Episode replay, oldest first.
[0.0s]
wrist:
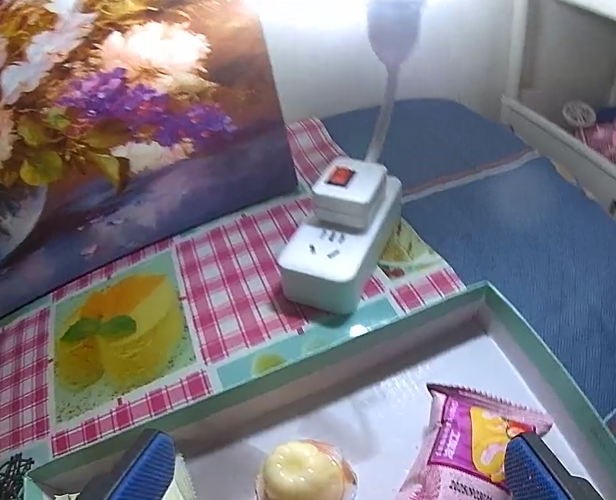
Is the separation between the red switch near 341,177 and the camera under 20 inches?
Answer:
yes
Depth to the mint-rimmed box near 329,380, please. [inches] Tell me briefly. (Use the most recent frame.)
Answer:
Estimated at 7.9 inches.
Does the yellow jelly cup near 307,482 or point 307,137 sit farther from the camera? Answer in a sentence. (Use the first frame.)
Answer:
It's point 307,137.
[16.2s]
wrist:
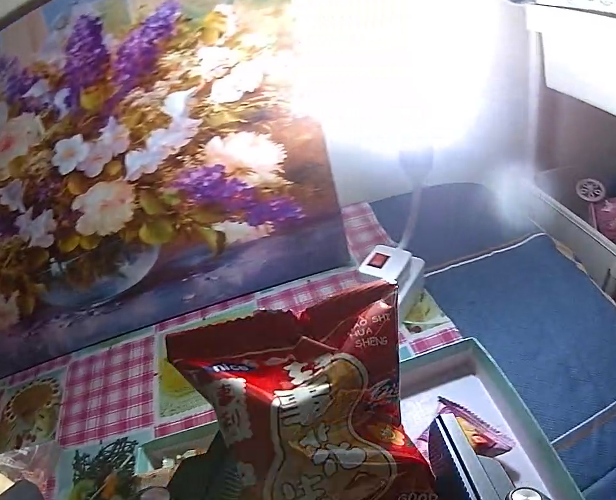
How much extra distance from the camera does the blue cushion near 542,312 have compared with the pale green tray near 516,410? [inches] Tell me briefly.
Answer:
Looks like 3.7 inches.
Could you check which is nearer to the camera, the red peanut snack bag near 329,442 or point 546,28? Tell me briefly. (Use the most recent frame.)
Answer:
The red peanut snack bag near 329,442, it seems.
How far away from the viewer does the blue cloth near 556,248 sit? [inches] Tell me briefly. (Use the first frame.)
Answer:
Depth: 10.3 inches.
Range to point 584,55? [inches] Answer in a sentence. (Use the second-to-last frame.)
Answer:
Its depth is about 18.8 inches.
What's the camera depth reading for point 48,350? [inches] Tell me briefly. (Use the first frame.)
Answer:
Approximately 10.1 inches.
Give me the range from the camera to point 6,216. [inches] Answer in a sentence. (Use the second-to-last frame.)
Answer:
The camera is 10.3 inches from point 6,216.
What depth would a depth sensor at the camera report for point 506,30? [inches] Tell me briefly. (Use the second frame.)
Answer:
17.9 inches from the camera.
